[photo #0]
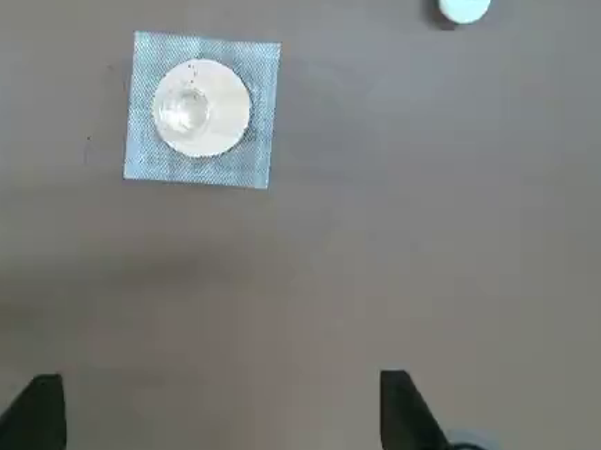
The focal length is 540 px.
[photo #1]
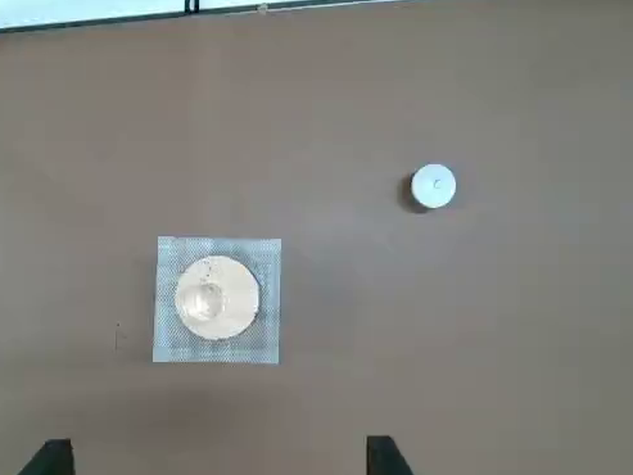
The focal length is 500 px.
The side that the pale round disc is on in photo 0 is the left.
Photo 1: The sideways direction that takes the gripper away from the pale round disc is right.
